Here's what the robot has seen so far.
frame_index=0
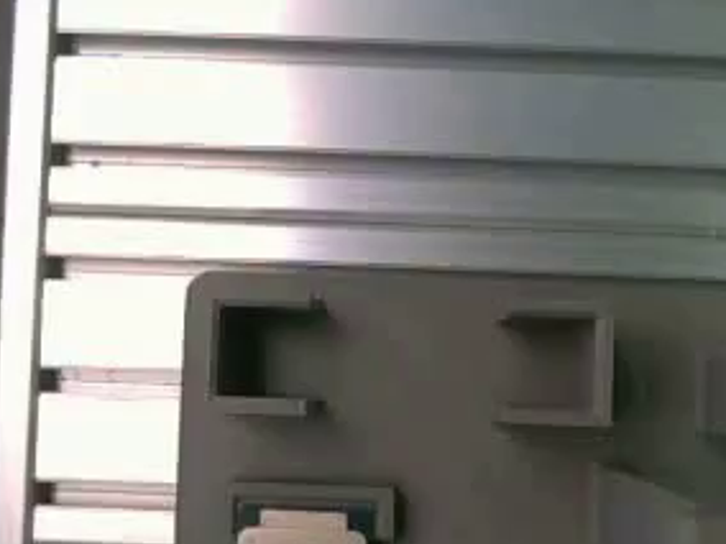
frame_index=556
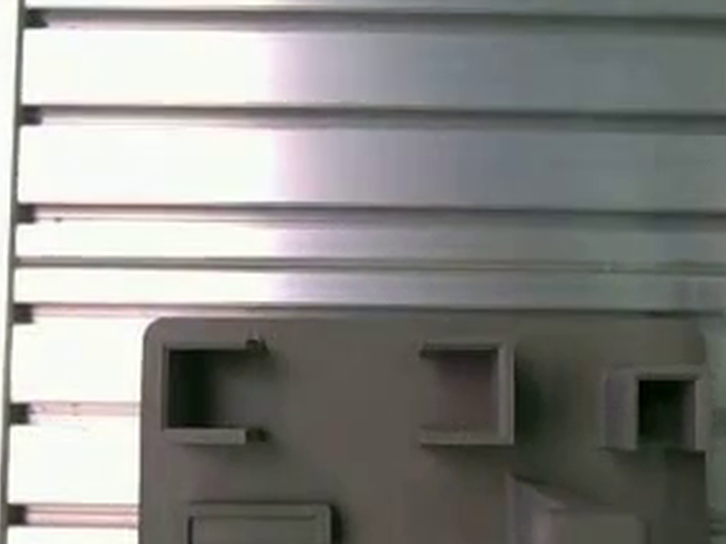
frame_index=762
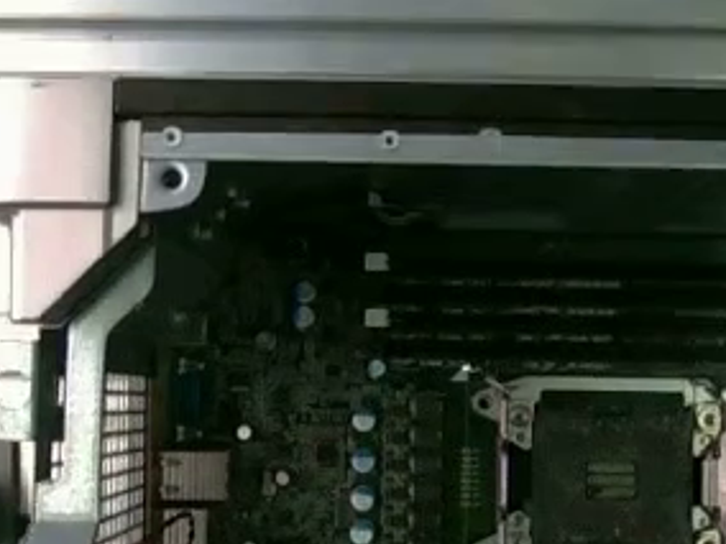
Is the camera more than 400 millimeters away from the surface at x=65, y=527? No.
